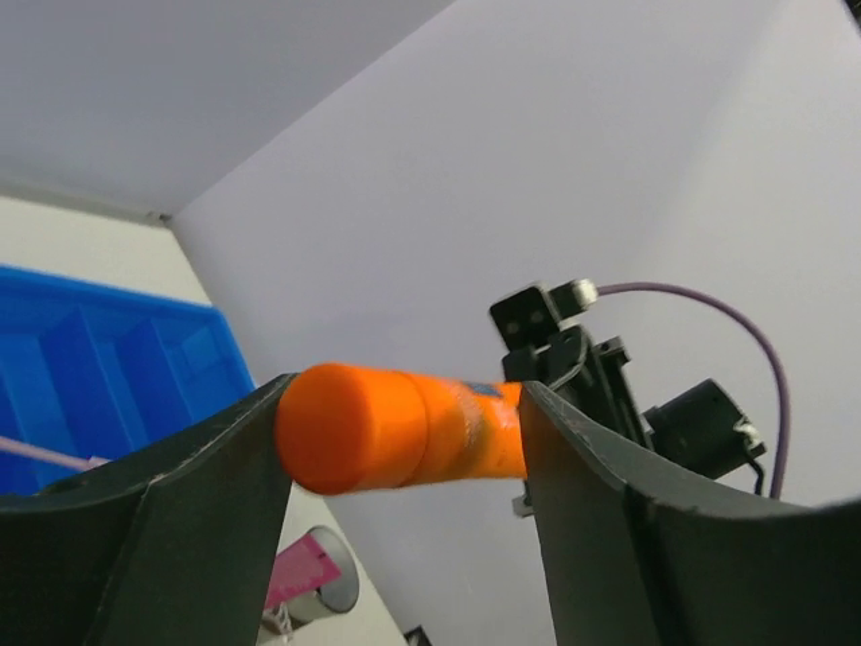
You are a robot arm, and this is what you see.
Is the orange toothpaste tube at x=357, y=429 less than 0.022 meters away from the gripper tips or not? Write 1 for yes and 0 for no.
0
